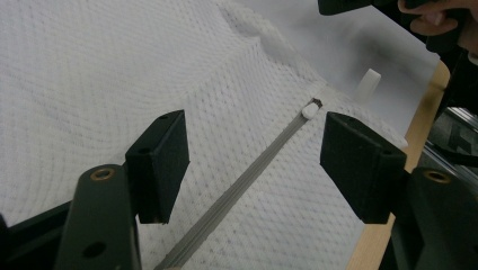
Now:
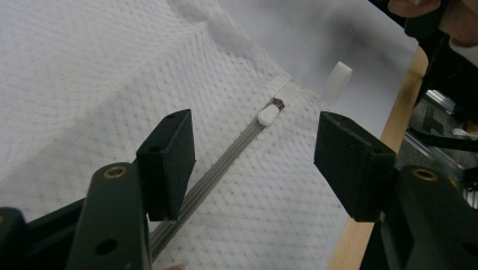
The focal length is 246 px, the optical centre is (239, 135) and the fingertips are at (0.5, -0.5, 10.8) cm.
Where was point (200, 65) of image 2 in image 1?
[255, 70]
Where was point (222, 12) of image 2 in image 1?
[273, 29]
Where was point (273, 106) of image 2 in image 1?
[313, 104]
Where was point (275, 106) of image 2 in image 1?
[315, 104]
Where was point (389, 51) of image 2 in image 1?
[411, 64]
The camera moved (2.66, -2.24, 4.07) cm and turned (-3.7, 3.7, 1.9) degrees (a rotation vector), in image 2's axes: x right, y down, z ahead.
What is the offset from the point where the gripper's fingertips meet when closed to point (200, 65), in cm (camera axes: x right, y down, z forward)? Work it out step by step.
Same point in image 1: (255, 70)
Lens distortion: small
Without the rotation = (255, 70) rotated by (3.7, -3.7, -1.9) degrees = (237, 53)
Shift in x = 237 − 200 = 37 px
Pixels from centre = 237 − 239 = -2 px
Depth = (focal length × move right − pixels from centre × move ahead) / shift = (246 × 2.66 − (-2) × 4.07) / 37 = (654.36 − (-8.14)) / 37 = 662.5 / 37 = 17.9 cm
Right of the camera = (x − centre x) × depth / focal length = (200 − 239) × 17.9 / 246 = -2.8 cm
Down from the camera = (y − centre y) × depth / focal length = (65 − 135) × 17.9 / 246 = -5.1 cm
From the fingertips = (right, down, depth) − fingertips = (-2.8, -5.1, 17.9) − (0.5, -0.5, 10.8) = (-3.3, -4.6, 7.1) cm
Between the fingers? no
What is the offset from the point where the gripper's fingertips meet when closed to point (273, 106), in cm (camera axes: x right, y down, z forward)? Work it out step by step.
Same point in image 1: (313, 104)
Lens distortion: small, but the shift is too small to rely on once the turn is undone
Estimated depth ≈ 17.8 cm
Right of the camera = (x − centre x) × depth / focal length = (273 − 239) × 17.8 / 246 = 2.5 cm
Down from the camera = (y − centre y) × depth / focal length = (106 − 135) × 17.8 / 246 = -2.1 cm
From the fingertips = (right, down, depth) − fingertips = (2.5, -2.1, 17.8) − (0.5, -0.5, 10.8) = (2.0, -1.6, 7.0) cm
Between the fingers? no
